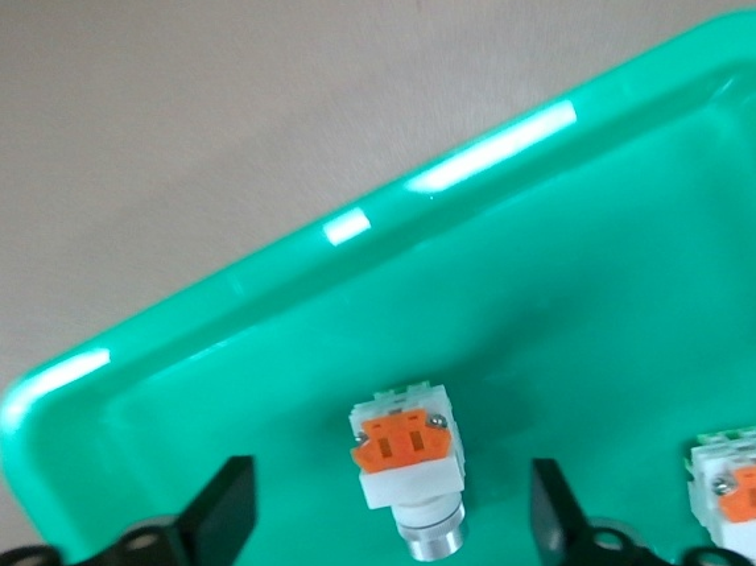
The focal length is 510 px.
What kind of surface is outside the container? A plain greyish-beige surface
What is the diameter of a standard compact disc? A standard compact disc is 12 centimetres in diameter.
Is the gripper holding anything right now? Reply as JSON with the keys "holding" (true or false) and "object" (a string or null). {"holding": false, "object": null}
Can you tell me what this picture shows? Two black gripper fingers reach over a shiny green tray that holds white and orange components, one of which has a visible silver metal end.
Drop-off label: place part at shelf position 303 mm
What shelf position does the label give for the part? The label gives a shelf position of 303 mm.
